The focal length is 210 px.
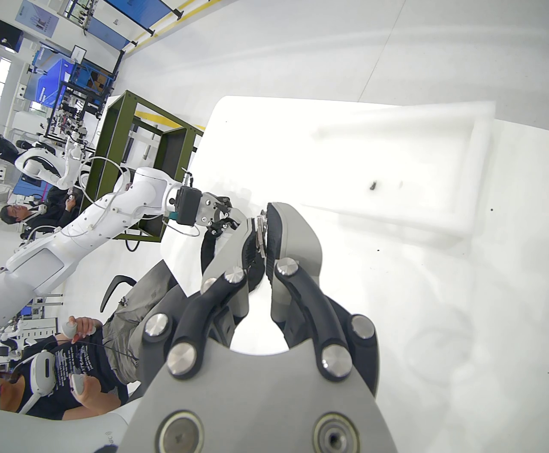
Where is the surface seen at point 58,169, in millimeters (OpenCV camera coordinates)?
(-1946, -482, 1848)

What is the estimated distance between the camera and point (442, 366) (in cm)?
23.2

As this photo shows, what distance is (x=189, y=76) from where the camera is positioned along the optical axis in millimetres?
2447

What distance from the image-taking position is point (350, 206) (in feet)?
1.080

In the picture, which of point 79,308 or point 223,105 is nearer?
point 223,105

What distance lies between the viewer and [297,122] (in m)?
0.448

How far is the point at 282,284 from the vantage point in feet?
0.276

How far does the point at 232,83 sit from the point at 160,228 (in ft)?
4.844

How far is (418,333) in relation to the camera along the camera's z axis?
0.256m

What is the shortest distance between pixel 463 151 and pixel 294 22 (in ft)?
5.973

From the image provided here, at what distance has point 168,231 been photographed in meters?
0.741

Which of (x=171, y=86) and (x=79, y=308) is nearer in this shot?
(x=171, y=86)

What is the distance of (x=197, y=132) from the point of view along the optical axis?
1146 mm

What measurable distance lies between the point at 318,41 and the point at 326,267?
1563mm

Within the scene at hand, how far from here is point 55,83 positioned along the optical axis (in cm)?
446.9

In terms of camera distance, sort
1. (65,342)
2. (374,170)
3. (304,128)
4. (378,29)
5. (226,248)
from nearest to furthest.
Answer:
(226,248)
(374,170)
(304,128)
(65,342)
(378,29)

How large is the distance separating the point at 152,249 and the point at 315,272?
2365 millimetres

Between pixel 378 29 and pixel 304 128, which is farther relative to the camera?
pixel 378 29

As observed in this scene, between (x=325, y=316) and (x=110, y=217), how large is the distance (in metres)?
0.477

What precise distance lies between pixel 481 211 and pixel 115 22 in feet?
23.041

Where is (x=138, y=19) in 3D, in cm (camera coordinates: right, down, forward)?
(-249.5, -401.7, 374.1)

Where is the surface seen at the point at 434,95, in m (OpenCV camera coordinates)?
(0.733, -0.536, 0.805)

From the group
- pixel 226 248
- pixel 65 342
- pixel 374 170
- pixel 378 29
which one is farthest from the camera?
pixel 378 29
